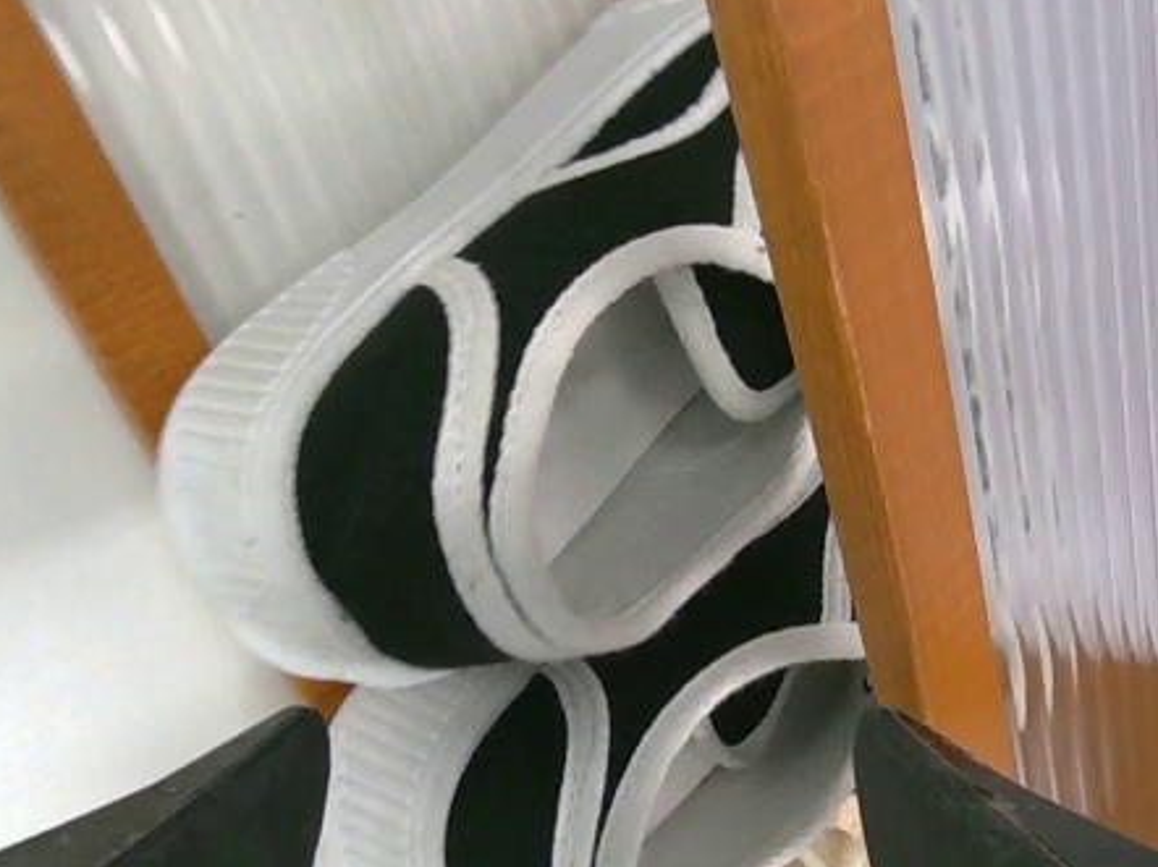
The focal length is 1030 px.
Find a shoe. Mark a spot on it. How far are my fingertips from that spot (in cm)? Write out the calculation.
Where the fingertips would meet: at (589, 726), depth: about 14.9 cm
Shoe: at (514, 423), depth: about 15.5 cm
Ahead = object depth - fingertip depth = 15.5 - 14.9 = 0.6 cm
Right of the fingertips: about -1.1 cm
Down from the fingertips: about -4.5 cm
Total distance = sqrt(ahead^2 + right^2 + down^2) = sqrt(0.6^2 + (-1.1)^2 + (-4.5)^2) = 4.7 cm
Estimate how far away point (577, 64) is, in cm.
23.6
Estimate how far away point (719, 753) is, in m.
0.265
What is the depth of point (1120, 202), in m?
0.171
